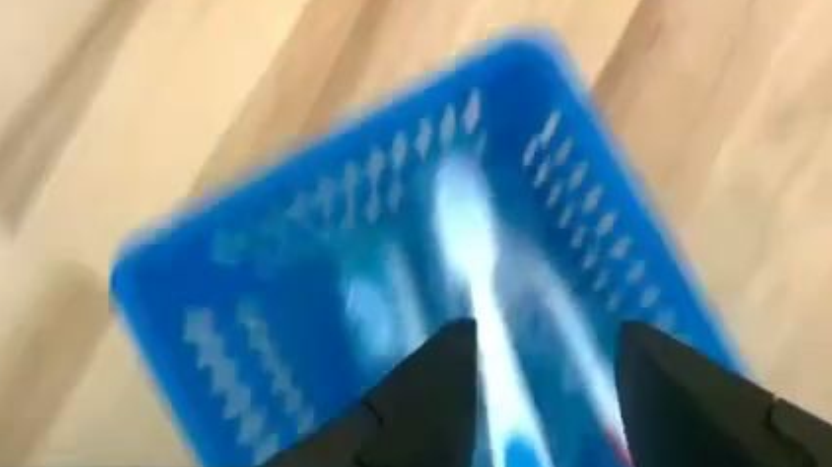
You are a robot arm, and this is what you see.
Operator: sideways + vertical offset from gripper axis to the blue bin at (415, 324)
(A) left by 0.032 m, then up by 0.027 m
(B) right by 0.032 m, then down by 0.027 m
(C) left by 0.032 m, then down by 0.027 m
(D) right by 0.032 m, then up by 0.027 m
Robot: C
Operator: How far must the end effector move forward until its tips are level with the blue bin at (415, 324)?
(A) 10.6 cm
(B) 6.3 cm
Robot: B
